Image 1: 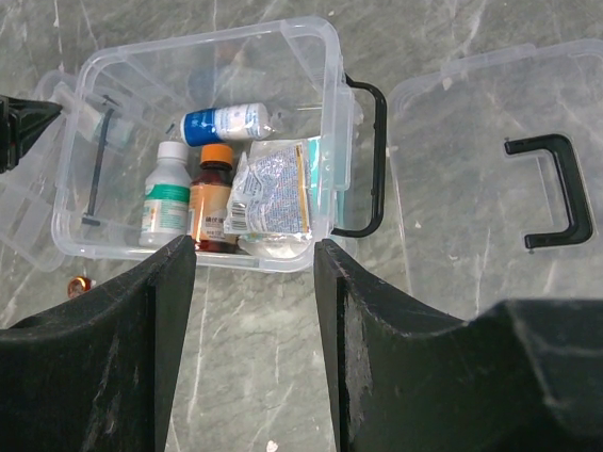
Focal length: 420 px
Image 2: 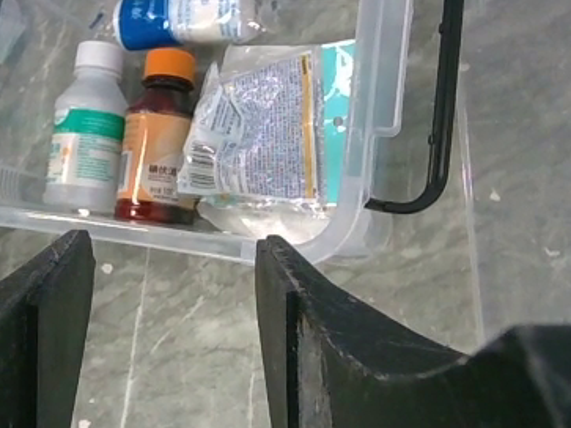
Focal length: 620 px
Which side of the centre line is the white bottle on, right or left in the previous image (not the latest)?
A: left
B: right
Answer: A
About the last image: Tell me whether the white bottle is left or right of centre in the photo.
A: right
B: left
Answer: B
